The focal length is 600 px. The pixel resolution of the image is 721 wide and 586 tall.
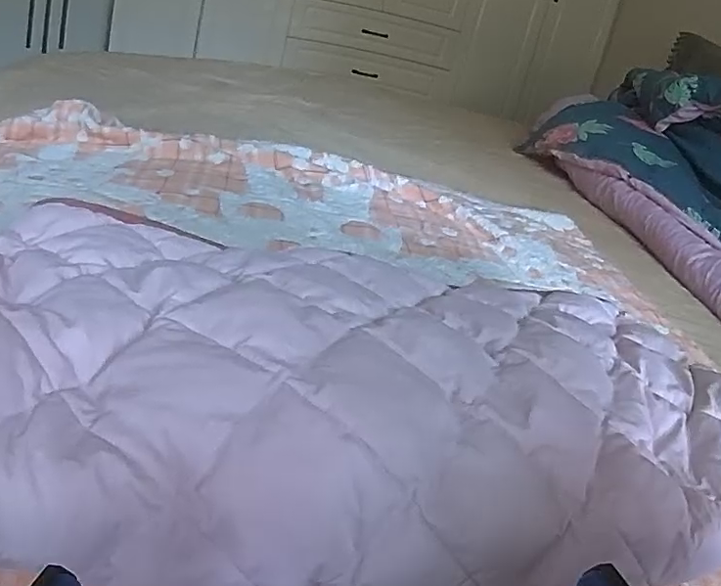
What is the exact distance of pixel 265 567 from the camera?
0.211 m

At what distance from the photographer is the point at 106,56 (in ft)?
4.943

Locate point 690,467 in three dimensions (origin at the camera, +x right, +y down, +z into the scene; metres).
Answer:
(0.206, 0.098, 0.322)

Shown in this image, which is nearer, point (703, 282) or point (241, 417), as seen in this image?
point (241, 417)

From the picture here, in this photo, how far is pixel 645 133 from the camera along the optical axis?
1.354 meters

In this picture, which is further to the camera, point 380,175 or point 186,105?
point 186,105

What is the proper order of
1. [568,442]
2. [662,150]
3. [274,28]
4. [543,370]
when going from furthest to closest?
[274,28]
[662,150]
[543,370]
[568,442]

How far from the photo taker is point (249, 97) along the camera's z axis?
4.255 feet

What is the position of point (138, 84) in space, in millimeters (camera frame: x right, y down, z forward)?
(-480, -484, 1232)

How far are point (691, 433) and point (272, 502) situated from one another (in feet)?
0.921

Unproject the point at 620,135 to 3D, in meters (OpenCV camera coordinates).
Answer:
(0.616, -0.397, 1.319)

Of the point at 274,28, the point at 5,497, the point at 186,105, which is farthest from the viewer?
the point at 274,28

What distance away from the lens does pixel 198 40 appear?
99.72 inches

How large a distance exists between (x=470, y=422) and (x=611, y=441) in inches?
3.82

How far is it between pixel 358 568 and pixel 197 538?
0.067 metres

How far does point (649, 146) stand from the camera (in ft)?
4.207

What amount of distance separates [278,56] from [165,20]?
21.45 inches

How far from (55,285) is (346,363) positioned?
0.161 metres

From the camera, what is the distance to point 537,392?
311 mm

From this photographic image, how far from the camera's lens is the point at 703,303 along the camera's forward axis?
936 millimetres

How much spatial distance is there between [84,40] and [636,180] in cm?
283.7

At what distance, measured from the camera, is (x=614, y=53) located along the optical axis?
278.3 cm

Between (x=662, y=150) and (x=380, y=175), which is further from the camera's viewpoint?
(x=662, y=150)
